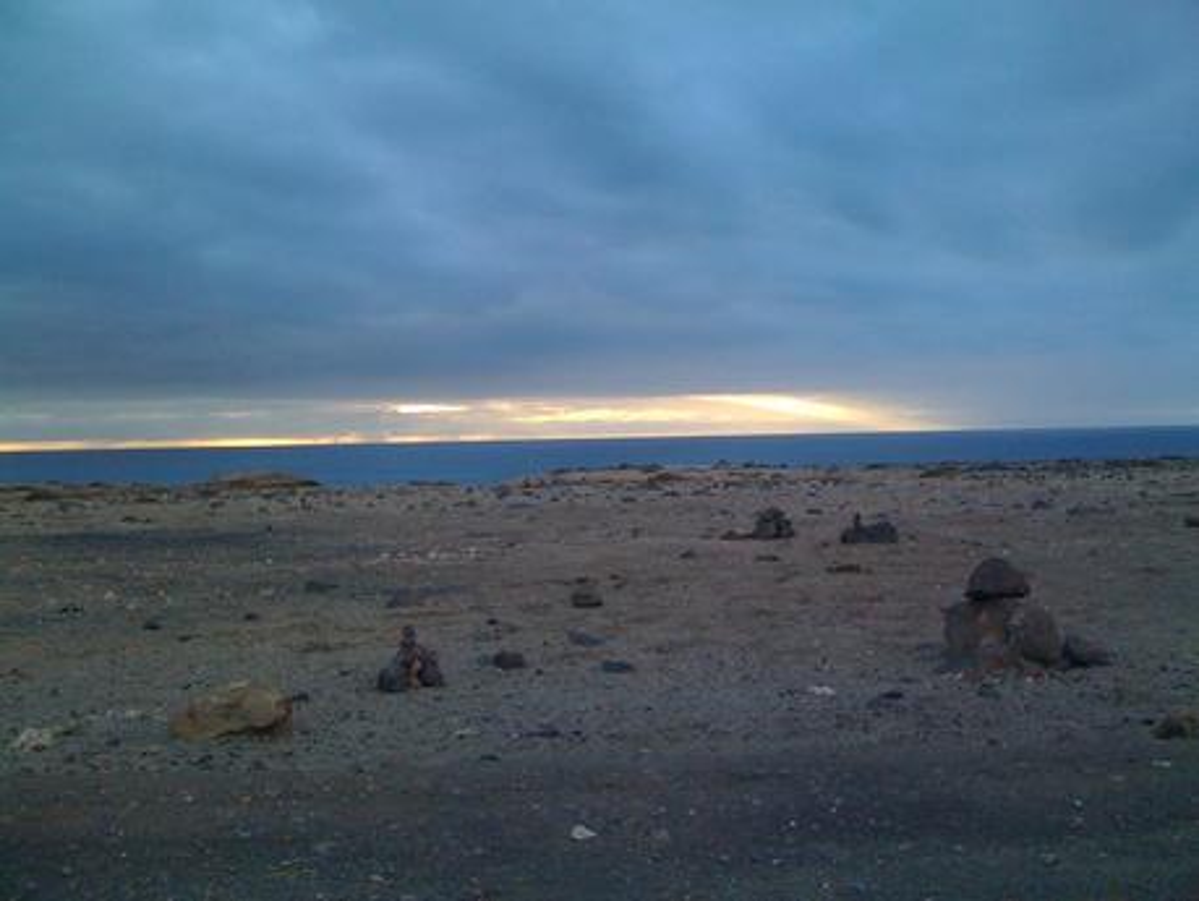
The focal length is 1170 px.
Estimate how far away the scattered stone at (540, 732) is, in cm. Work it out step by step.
Endpoints: (523, 733), (561, 733)
Real size: about 33.5 cm
Apparent size = 561 - 523 = 38 px
Distance from the camera = focal length * real size / apparent size = 1170 * 33.5 / 38 = 1031.4 cm
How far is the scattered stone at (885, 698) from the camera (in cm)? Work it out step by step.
Endpoints: (867, 703), (904, 696)
Real size: about 35.5 cm
Apparent size = sqrt((904 - 867)^2 + (703 - 696)^2) = 38 px
Distance from the camera = focal length * real size / apparent size = 1170 * 35.5 / 38 = 1093.0 cm
